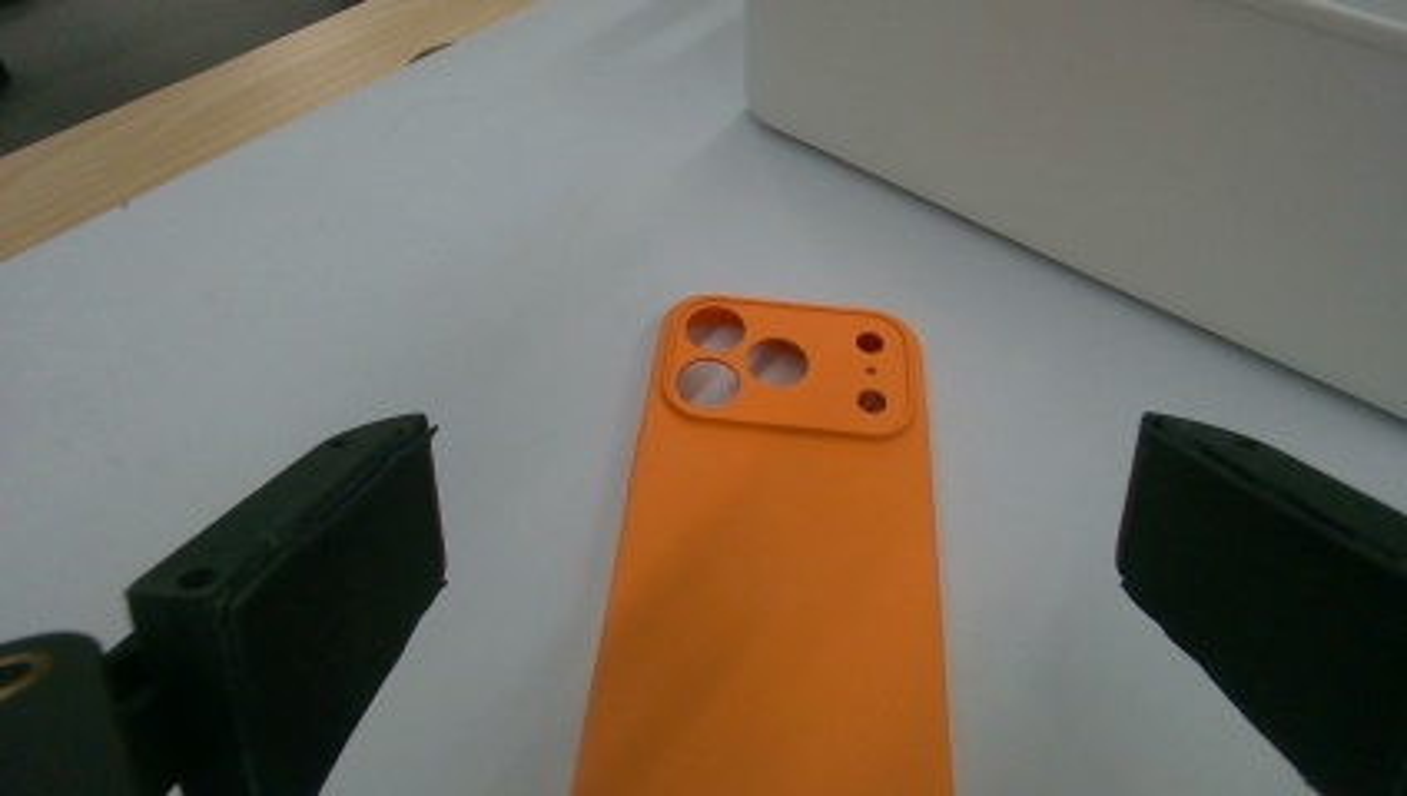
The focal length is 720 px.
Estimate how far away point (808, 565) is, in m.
0.17
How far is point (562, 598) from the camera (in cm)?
17.2
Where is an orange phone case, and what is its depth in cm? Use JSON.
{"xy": [768, 691], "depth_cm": 15.1}
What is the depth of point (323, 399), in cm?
20.3
